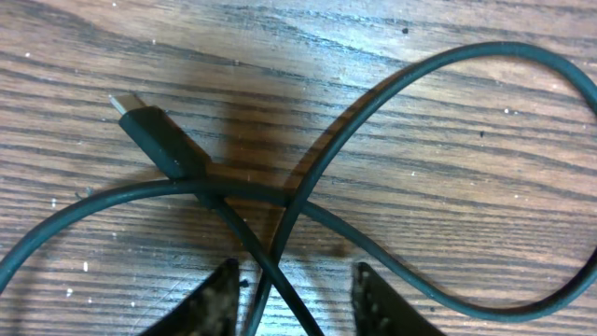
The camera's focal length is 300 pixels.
The photo places point (308,146) at a depth of 9.9 centimetres.
A straight line from point (168,94) to point (542,193) would be 13.5 centimetres long.
The distance from the camera to point (240,89) comes out to 9.3 centimetres.
